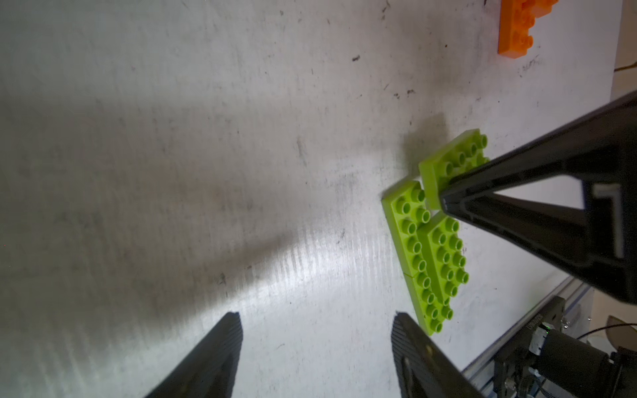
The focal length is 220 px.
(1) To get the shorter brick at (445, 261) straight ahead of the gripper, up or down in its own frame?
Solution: down
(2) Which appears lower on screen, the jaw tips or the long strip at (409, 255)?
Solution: the jaw tips
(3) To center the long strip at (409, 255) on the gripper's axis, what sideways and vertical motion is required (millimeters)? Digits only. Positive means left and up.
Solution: (-69, -22)
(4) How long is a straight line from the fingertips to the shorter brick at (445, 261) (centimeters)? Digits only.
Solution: 12.2
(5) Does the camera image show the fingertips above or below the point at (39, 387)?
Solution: above
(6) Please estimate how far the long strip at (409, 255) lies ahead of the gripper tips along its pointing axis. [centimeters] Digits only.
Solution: 6.8
